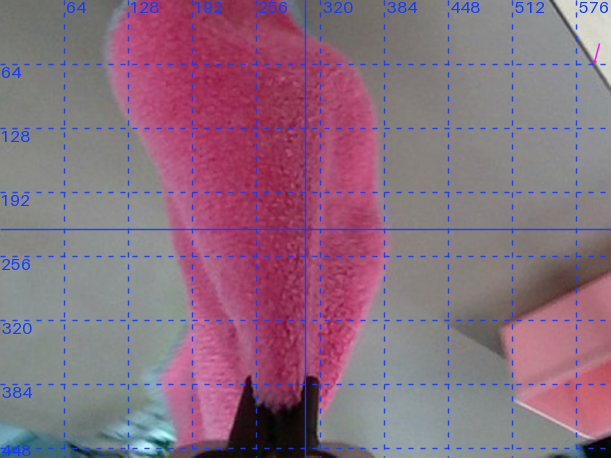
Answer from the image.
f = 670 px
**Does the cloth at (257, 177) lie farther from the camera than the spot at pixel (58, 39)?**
No.

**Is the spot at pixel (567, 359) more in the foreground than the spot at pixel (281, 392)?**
No.

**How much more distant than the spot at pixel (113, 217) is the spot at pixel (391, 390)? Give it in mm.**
390 millimeters.

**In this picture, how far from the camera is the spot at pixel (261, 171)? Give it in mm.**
165 millimeters.

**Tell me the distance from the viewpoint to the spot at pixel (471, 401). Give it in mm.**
1108 millimeters.

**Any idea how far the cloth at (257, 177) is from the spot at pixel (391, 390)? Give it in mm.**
914 millimeters.

